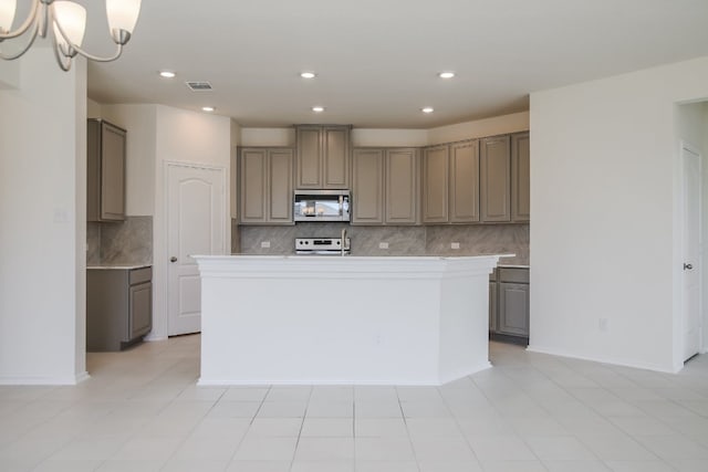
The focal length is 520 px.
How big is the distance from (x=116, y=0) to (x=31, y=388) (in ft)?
10.2

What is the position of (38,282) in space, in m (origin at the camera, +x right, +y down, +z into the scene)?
(-2.46, 0.36, 4.04)

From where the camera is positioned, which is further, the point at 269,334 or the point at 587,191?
the point at 587,191

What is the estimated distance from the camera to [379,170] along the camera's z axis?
677 cm

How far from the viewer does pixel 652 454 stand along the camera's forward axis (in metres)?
2.72

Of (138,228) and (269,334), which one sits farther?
(138,228)

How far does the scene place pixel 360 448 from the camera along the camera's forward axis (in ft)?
9.20

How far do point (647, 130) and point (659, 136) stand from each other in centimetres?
11

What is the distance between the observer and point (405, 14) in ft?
11.4

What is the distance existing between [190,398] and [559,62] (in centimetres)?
395

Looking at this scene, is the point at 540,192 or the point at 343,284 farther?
the point at 540,192

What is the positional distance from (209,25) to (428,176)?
12.1ft

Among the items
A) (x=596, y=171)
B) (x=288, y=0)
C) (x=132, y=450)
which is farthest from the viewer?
(x=596, y=171)

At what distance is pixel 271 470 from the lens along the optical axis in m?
2.53

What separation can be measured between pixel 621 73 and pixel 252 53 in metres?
3.25

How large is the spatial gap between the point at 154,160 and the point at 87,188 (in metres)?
0.80

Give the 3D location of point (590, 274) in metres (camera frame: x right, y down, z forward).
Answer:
(2.22, 0.36, 4.89)

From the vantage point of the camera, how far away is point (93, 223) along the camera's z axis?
18.7ft

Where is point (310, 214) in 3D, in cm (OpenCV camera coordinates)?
(-56, -27, 668)

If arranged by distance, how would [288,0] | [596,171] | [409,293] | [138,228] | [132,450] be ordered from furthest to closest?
[138,228] → [596,171] → [409,293] → [288,0] → [132,450]

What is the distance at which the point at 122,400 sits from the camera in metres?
3.61

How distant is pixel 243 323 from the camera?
13.1 feet

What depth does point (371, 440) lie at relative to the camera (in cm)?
291
